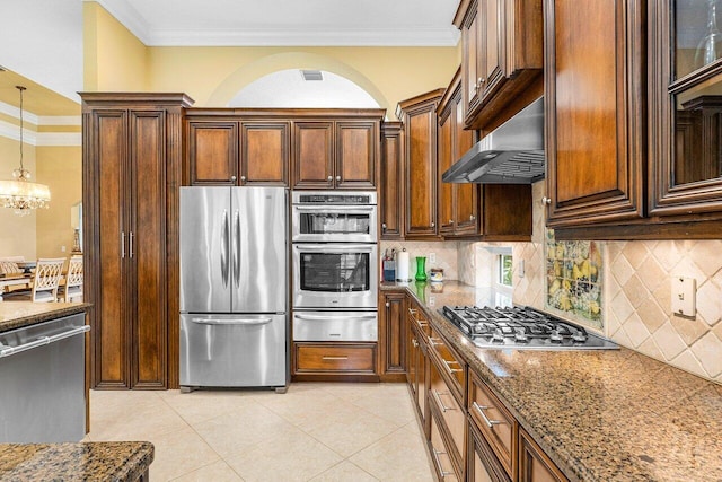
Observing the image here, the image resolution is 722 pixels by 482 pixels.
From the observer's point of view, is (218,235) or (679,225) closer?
(679,225)

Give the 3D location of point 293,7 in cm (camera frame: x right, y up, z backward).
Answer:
(-61, 211, -360)

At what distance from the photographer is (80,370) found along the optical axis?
2.53 m

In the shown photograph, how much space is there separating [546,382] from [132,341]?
3.41 m

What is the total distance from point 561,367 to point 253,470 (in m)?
1.85

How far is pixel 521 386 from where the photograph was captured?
1095mm

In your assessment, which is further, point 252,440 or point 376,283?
point 376,283

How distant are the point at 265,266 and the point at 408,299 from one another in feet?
4.10

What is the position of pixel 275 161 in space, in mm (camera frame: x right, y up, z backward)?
(-767, 711, -3582)

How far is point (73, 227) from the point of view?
8.44 m

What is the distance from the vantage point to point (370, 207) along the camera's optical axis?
3555mm

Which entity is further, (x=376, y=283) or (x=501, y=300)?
(x=376, y=283)

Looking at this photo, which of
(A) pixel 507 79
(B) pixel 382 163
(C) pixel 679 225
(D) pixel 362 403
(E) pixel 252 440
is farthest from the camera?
(B) pixel 382 163

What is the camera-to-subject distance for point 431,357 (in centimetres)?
225

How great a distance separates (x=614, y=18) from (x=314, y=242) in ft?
9.24

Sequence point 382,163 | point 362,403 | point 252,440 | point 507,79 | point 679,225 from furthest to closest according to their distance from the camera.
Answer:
point 382,163, point 362,403, point 252,440, point 507,79, point 679,225

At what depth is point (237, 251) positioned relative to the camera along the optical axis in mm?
3391

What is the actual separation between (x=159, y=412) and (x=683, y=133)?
11.3ft

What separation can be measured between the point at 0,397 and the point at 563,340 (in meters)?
2.71

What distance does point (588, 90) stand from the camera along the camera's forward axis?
1.12 m

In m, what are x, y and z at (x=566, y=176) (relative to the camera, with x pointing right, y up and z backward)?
(0.65, 0.20, -1.25)

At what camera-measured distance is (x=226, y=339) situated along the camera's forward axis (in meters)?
3.40

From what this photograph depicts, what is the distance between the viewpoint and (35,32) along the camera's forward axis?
13.8ft
